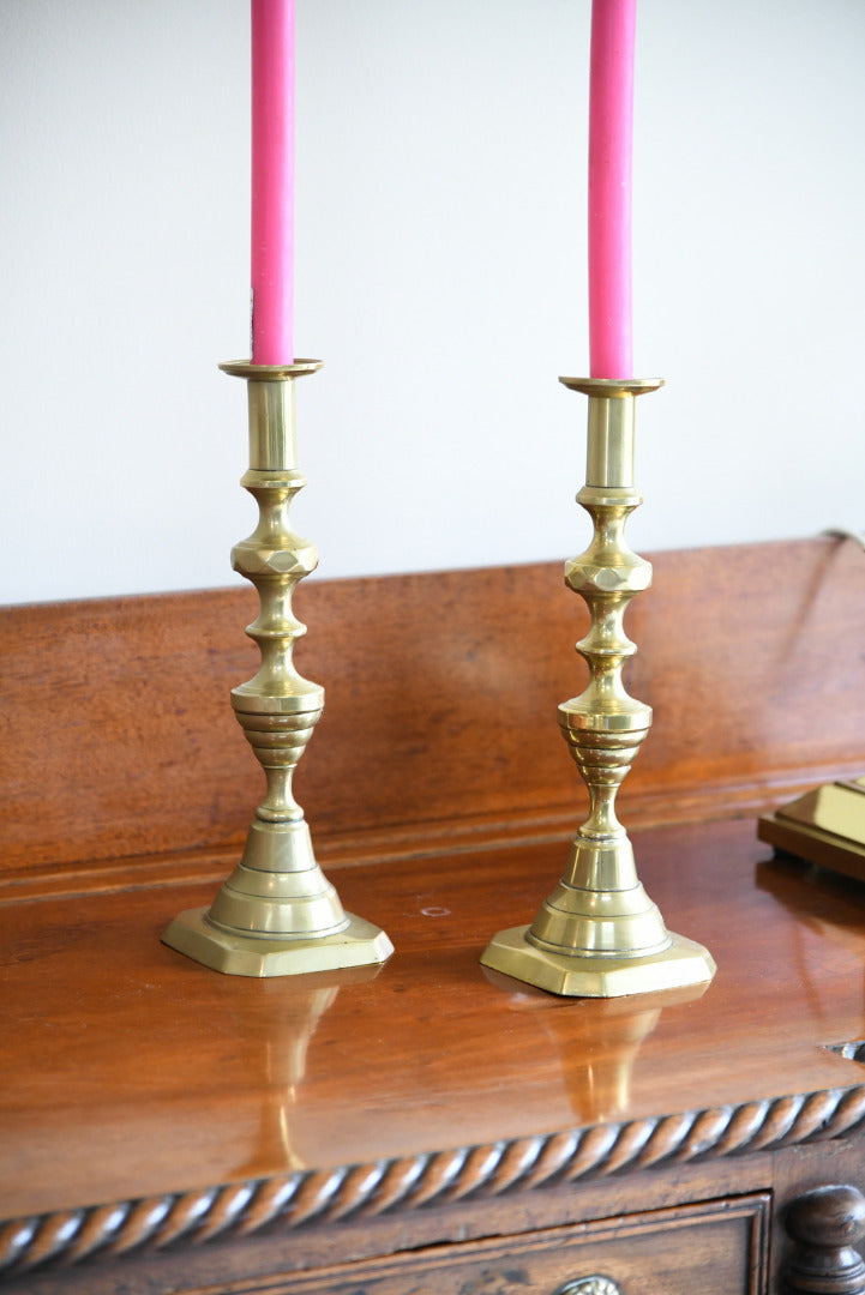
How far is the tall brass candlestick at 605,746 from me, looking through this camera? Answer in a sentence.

It's 1.10m away.

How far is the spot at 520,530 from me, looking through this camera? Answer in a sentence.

It's 1.37m away.

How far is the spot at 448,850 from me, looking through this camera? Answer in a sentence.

It's 1.31m away.

